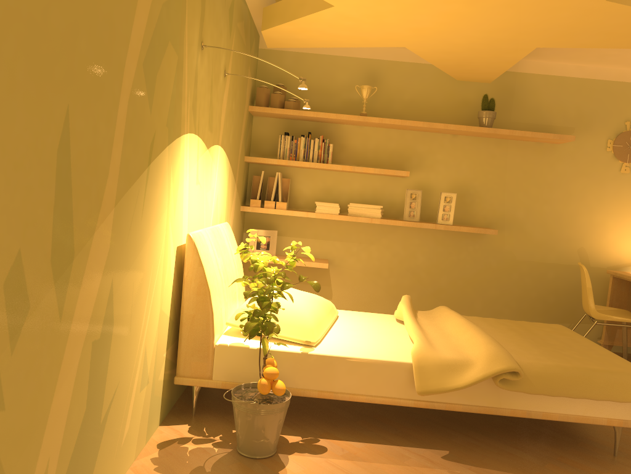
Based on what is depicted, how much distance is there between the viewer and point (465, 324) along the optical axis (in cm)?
304

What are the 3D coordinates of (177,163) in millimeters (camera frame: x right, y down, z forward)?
(-611, -325, 2413)

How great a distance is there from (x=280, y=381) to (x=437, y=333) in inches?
44.3

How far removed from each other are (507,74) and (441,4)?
2.05 meters

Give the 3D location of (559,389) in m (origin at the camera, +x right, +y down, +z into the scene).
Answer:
(1.12, 0.70, 2.52)

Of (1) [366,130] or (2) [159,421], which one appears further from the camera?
(1) [366,130]

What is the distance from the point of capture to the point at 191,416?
265 centimetres

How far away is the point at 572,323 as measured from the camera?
4.75m

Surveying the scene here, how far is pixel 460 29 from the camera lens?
10.4 ft

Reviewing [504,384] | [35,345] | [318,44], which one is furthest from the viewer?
[318,44]

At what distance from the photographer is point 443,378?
2492mm

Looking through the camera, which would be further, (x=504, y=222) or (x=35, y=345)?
(x=504, y=222)

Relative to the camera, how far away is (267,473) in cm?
219

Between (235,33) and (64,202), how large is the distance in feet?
7.94

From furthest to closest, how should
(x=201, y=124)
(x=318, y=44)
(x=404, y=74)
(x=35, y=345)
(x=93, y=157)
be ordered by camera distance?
(x=404, y=74) > (x=318, y=44) > (x=201, y=124) > (x=93, y=157) > (x=35, y=345)

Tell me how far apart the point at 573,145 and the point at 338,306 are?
2423 millimetres

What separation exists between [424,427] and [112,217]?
190cm

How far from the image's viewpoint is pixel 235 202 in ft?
13.6

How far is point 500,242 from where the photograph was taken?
471cm

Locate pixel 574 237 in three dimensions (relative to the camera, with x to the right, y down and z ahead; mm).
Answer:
(2226, 3, 4694)

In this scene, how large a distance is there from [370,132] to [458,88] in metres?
0.82

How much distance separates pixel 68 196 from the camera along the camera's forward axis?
4.64 feet
